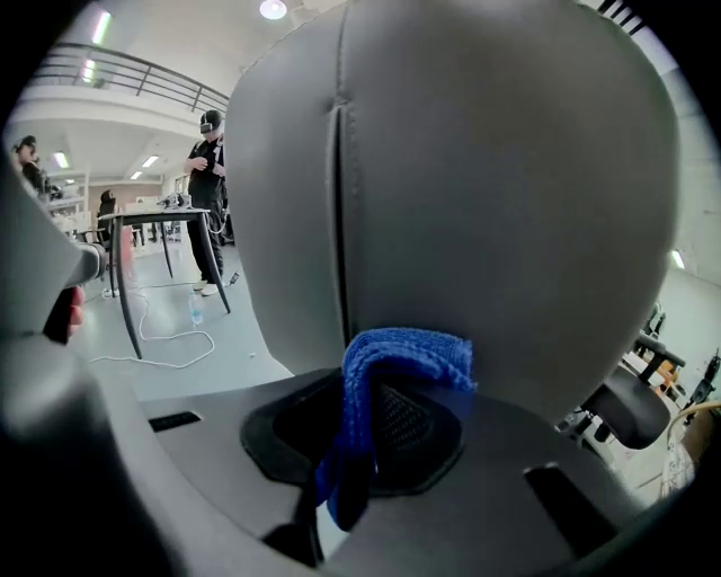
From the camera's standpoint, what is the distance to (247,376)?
67.4 cm

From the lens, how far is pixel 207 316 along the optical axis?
1.006 m

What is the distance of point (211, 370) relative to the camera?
63.4 centimetres

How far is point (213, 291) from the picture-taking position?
4.258 ft

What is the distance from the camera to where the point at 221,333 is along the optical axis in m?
0.895

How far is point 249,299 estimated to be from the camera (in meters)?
1.371

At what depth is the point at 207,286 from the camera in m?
1.300

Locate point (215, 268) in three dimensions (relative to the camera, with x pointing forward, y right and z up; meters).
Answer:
(0.967, -0.990, 0.128)

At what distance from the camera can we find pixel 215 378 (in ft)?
1.985

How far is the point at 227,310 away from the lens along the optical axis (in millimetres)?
1100
